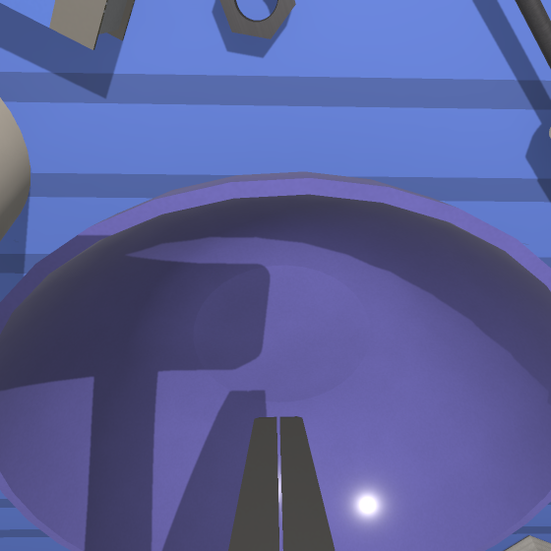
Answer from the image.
Query: Say whether pixel (281,7) is located less than 5.5 centimeters from the camera that shot this. Format: JSON
Result: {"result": false}
Query: Say whether pixel (160,245) is located less than 21 centimeters from the camera that shot this. Format: JSON
Result: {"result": true}
Query: Say whether the bowl at (277,334) is located less than 10 centimeters from the camera that shot this. Format: JSON
Result: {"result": false}
Query: Say whether pixel (130,266) is located less than 28 centimeters from the camera that shot this. Format: JSON
Result: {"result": true}
Query: Say whether pixel (542,354) is located less than 20 centimeters from the camera that shot this. Format: JSON
Result: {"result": true}
Query: Say whether pixel (69,117) is located less than 6 centimeters from the camera that shot this. Format: JSON
Result: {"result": false}
